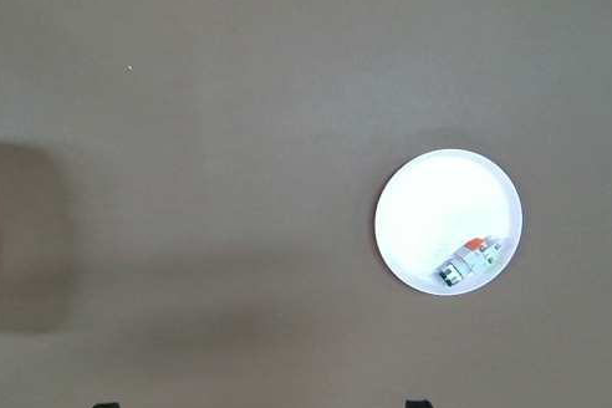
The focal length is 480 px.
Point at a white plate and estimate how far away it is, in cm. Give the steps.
Pixel: (450, 197)
Endpoints: (376, 222), (521, 222)
Size in the image = 521 − 376 = 145 px
Physical size ≈ 18.4 cm
Depth = focal length × physical size / size in the image = 480 × 18.4 / 145 = 60.9 cm
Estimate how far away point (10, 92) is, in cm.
61.1
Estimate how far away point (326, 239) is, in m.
0.63
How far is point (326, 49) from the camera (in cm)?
59.9
